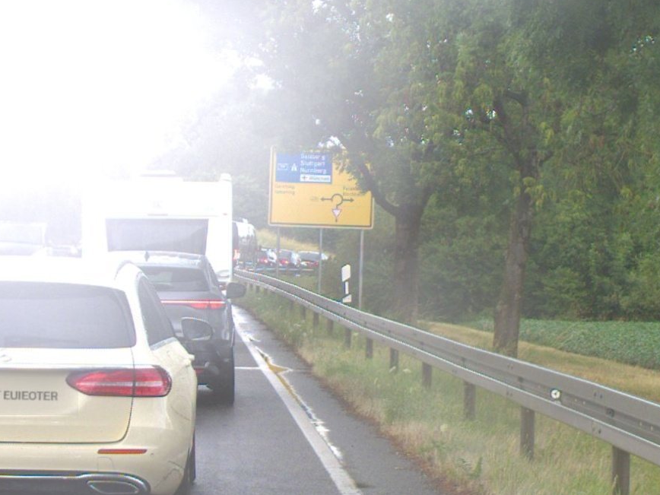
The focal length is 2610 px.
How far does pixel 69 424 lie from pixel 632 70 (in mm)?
12058

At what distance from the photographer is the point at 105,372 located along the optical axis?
1274cm

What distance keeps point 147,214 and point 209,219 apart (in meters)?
0.94

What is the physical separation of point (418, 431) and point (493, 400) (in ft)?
4.51

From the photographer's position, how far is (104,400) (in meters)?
12.8

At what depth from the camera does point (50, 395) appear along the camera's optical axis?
41.9 ft

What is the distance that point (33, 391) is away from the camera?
1278 centimetres

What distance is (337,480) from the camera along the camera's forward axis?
56.4ft

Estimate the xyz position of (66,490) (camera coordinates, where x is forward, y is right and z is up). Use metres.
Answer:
(12.70, -1.29, -1.18)

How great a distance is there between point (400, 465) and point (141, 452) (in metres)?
6.07

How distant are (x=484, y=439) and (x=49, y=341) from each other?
25.3 ft

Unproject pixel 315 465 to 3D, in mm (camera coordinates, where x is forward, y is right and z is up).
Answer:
(18546, -105, -1544)

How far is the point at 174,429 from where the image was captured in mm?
12846

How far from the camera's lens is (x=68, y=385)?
12.8 metres

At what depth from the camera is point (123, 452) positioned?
12759mm

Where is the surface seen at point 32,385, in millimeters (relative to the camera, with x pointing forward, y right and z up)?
(12772, -1463, -675)

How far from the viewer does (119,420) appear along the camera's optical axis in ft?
42.0
